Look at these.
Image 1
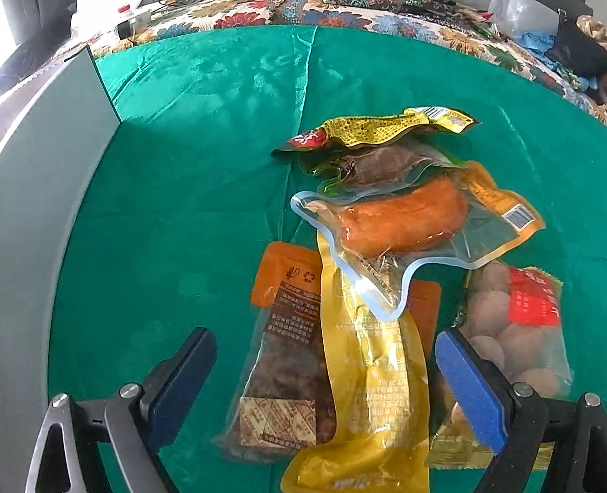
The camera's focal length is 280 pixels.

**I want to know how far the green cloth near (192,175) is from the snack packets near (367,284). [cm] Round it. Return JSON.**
{"value_cm": 15}

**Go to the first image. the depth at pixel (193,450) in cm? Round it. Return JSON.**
{"value_cm": 12}

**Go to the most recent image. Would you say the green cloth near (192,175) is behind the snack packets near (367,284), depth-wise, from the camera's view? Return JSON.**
{"value": true}

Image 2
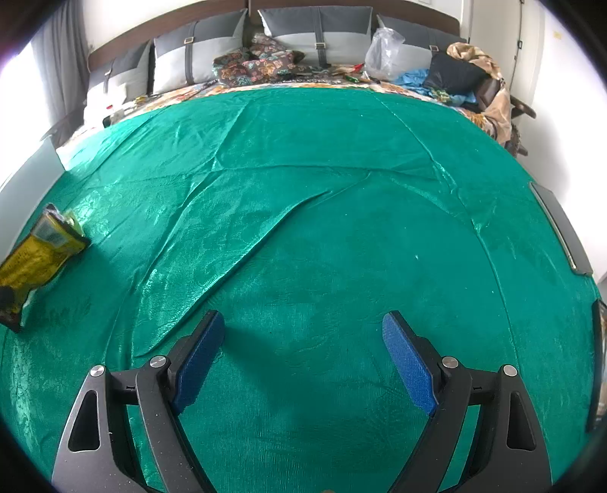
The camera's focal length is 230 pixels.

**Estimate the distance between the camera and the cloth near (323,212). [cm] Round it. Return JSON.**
{"value_cm": 17}

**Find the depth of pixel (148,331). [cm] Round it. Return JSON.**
{"value_cm": 11}

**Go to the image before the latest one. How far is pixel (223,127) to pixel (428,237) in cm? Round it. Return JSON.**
{"value_cm": 18}

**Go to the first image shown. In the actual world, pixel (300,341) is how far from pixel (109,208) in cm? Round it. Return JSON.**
{"value_cm": 18}

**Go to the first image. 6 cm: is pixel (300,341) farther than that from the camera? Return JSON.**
{"value": true}

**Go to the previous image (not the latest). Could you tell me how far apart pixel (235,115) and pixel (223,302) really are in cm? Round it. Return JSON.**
{"value_cm": 16}

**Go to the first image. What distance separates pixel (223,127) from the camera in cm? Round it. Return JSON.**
{"value_cm": 22}

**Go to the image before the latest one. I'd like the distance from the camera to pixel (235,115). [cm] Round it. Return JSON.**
{"value_cm": 22}

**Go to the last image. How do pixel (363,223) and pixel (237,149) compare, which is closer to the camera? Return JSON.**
{"value": "pixel (363,223)"}

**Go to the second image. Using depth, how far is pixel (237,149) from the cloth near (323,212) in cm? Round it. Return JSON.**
{"value_cm": 14}

